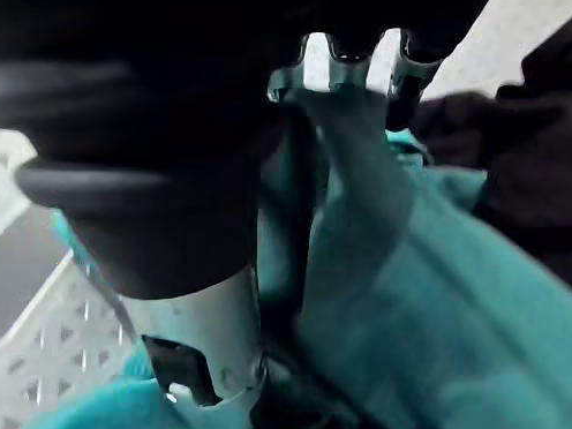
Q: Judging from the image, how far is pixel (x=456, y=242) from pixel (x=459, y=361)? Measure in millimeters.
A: about 39 mm
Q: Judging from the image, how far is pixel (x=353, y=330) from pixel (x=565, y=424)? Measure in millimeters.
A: about 63 mm
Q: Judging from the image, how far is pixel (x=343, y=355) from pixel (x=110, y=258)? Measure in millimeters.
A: about 75 mm
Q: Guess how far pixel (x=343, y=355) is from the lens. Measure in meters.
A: about 0.105 m
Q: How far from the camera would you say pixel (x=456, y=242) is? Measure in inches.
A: about 4.6 in
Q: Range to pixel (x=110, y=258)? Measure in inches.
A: about 2.4 in
